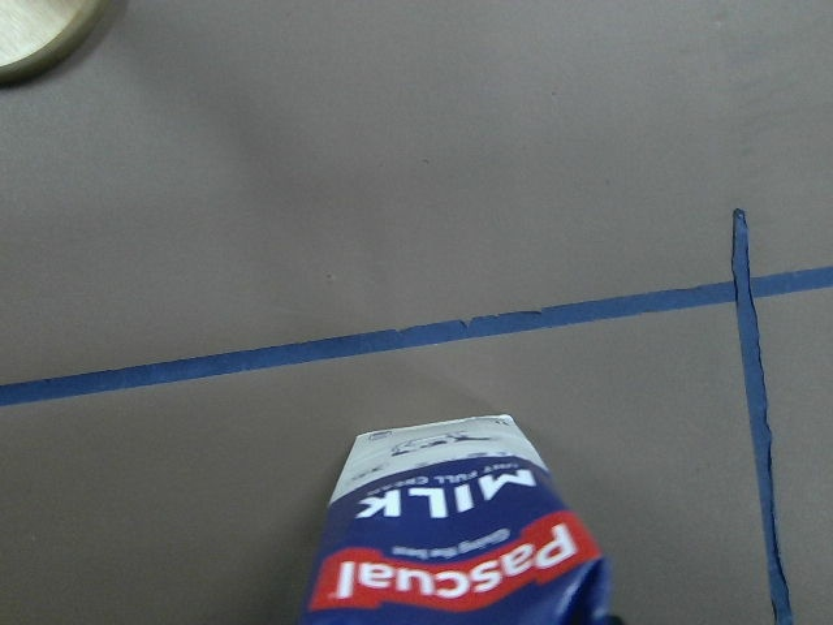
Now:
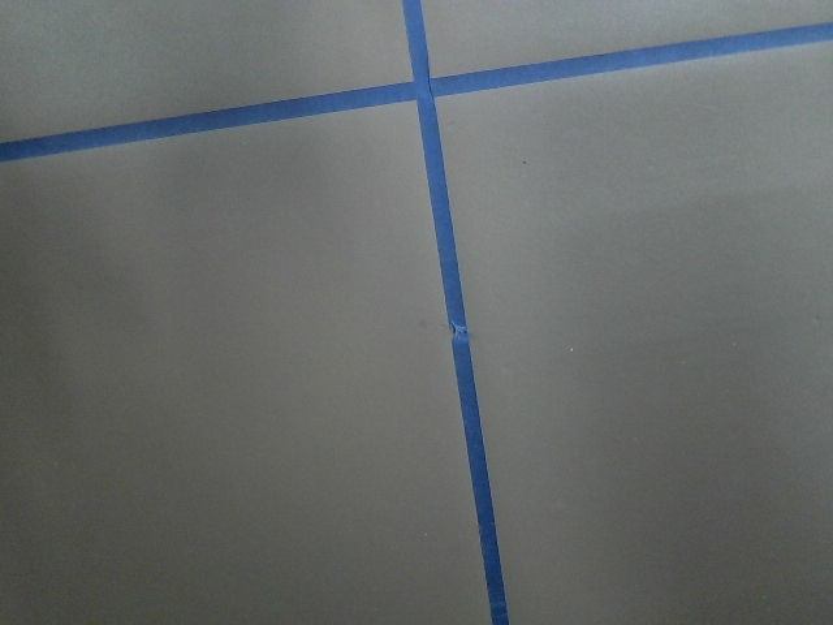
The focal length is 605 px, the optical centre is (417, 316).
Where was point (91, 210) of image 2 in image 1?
out of view
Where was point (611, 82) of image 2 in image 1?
[128, 400]
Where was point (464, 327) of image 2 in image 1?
out of view
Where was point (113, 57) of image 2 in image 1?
out of view
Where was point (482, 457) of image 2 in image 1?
out of view
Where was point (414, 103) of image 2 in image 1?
out of view
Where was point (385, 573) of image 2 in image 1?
out of view
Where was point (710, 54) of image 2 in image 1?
[242, 368]
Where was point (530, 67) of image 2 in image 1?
[36, 383]
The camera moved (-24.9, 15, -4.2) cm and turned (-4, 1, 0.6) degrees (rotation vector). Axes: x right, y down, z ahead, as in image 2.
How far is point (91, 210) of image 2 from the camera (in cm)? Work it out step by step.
Match in image 1: out of view, so can't triangulate
Estimated depth ≈ 33.1 cm
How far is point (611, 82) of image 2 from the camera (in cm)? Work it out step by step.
Match in image 1: (128, 400)
Lens distortion: small
Without the rotation = (128, 400) rotated by (4, -1, -0.6) degrees = (118, 361)
Parallax in x = 118 - 611 = -493 px
Pixels from centre = 118 - 417 = -299 px
Depth = (focal length · move right - pixels from centre · move ahead) / parallax = (605 · (-24.9) - (-299) · (-4.2)) / (-493) = (-15064.5 - 1255.8) / (-493) = -16320.3 / (-493) = 33.1 cm
